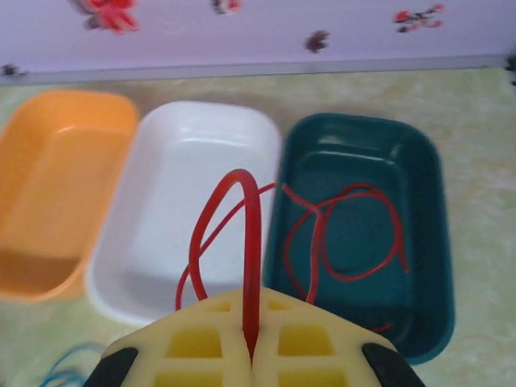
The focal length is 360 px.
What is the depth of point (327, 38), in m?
0.521
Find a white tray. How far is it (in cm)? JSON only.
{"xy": [190, 142], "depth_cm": 46.8}
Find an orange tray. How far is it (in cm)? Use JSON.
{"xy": [25, 224], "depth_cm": 42.7}
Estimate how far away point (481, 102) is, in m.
0.486
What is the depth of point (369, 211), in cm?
41.4
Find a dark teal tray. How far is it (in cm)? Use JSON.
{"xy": [336, 151], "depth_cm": 44.8}
